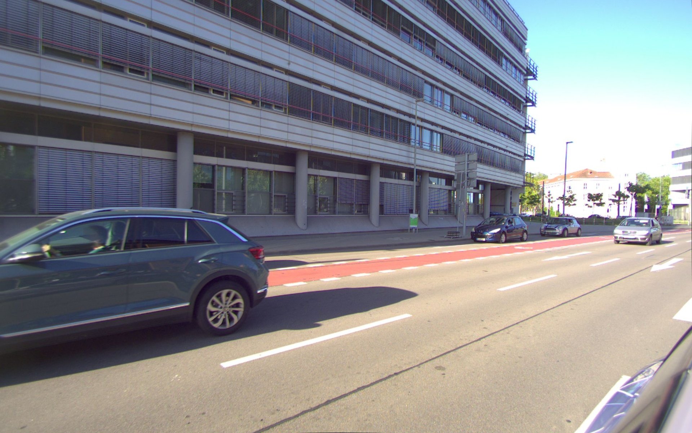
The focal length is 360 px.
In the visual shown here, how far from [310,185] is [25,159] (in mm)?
11997

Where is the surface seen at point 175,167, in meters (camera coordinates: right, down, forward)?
(-6.74, -1.73, 14.52)

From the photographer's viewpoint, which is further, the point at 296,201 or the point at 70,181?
the point at 296,201

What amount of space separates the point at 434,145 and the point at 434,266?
58.7ft

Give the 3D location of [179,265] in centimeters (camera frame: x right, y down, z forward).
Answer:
(-187, 59, 414)

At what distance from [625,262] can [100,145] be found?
18080mm

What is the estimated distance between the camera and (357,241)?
16986 millimetres

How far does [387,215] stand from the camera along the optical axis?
2435cm

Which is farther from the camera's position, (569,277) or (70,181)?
(70,181)

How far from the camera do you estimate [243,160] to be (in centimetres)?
1659

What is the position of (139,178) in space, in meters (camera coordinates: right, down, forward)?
(-7.66, -1.24, 13.58)

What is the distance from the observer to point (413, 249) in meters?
15.4

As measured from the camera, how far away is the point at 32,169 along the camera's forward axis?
38.5 ft

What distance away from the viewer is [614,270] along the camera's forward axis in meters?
9.86

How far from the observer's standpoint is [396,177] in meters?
25.3

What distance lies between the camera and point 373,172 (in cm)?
2258

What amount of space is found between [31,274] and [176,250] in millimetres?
1279

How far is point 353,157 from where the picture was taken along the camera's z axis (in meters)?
21.0

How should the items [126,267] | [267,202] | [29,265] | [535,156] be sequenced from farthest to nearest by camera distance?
[535,156] > [267,202] > [126,267] > [29,265]

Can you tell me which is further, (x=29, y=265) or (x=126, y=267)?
(x=126, y=267)

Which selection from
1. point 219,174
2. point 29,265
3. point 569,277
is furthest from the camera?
point 219,174

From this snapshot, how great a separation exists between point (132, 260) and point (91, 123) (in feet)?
37.8

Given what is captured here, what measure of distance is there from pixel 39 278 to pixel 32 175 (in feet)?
36.7
